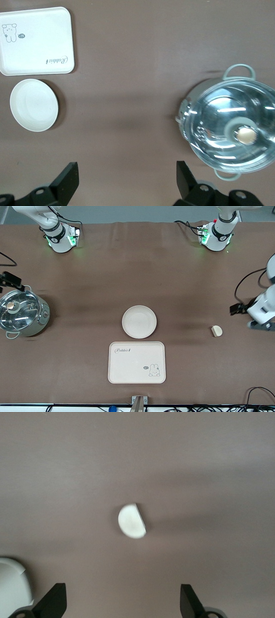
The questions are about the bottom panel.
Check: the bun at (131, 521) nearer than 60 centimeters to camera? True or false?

True.

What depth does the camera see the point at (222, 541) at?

~40.1 centimeters.

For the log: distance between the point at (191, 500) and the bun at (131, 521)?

~12.5 centimeters.

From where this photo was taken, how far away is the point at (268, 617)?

~43.9 centimeters.

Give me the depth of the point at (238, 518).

~39.3 centimeters.

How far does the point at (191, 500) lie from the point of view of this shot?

~38.4 centimeters.

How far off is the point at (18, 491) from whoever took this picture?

~37.0 centimeters.

